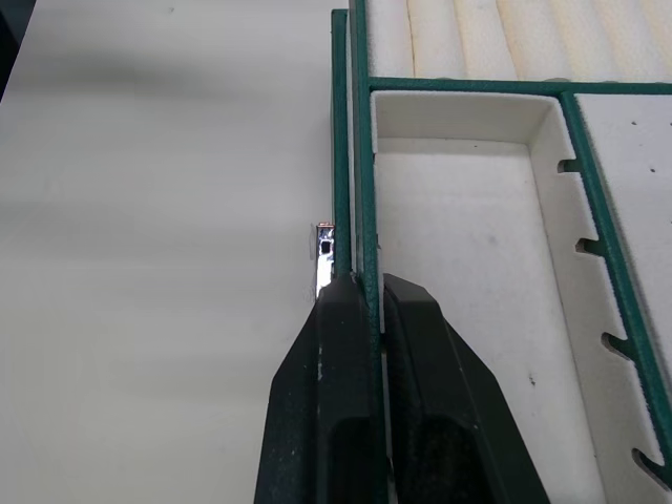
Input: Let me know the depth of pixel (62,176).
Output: 20.1cm
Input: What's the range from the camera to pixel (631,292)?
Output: 9.5cm
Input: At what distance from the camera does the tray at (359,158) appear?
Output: 10.5cm
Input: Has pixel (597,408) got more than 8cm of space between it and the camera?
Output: Yes
